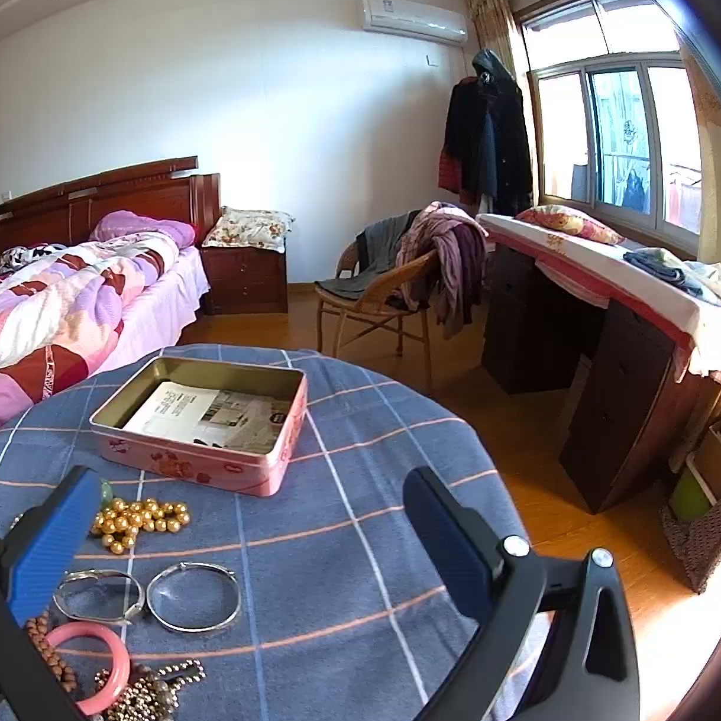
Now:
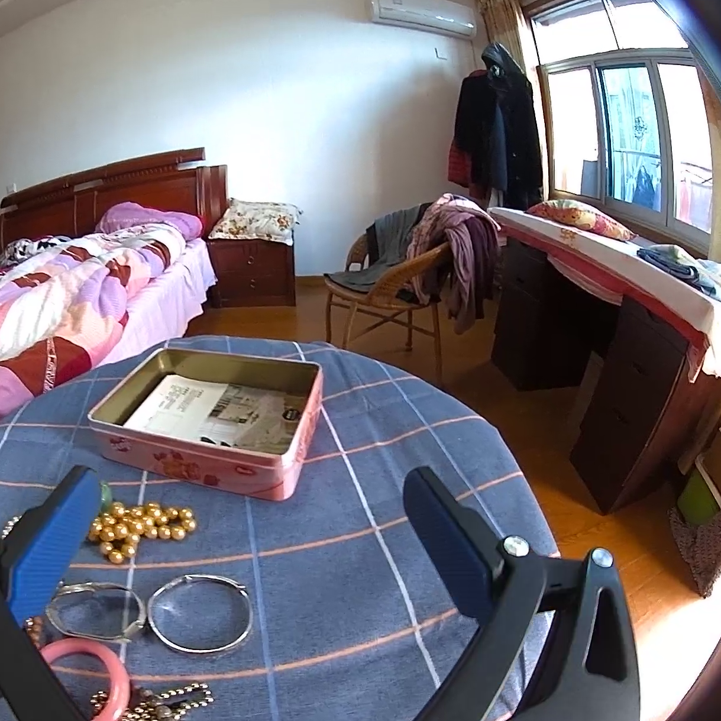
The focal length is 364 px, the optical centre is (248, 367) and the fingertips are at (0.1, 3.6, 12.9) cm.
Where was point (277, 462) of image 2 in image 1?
[262, 460]
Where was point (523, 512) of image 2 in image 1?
[494, 507]
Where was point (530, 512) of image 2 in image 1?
[501, 507]
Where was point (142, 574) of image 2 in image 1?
[141, 563]
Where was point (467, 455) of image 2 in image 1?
[442, 454]
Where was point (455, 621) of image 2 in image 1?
[426, 605]
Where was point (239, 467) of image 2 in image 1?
[229, 465]
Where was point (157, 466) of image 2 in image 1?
[154, 466]
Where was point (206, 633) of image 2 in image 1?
[199, 615]
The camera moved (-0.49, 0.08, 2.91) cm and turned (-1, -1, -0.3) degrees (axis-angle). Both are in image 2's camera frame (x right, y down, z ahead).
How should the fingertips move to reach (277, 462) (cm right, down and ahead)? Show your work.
In image 1: (262, 460)
Lens distortion: small
Corrected for the turn = (262, 460) rotated by (1, 1, 0.3) degrees = (268, 453)
Parallax in x = 268 − 277 = -9 px, too small to triangulate
Estimated depth ≈ 26.1 cm
Right of the camera ≈ 2.2 cm
Down from the camera ≈ 7.0 cm
From the fingertips = (right, down, depth) − fingertips = (2.2, 7.0, 26.1) − (0.1, 3.6, 12.9) = (2.1, 3.4, 13.2) cm
Would the fingertips close on that exact spot? no
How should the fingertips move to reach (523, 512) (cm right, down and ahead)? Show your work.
In image 1: (494, 507)
Lens distortion: too large to triangulate
Estimated depth ≈ 21.0 cm
Right of the camera ≈ 21.9 cm
Down from the camera ≈ 11.6 cm
From the fingertips = (right, down, depth) − fingertips = (21.9, 11.6, 21.0) − (0.1, 3.6, 12.9) = (21.8, 8.0, 8.1) cm
Would the fingertips close on that exact spot? no
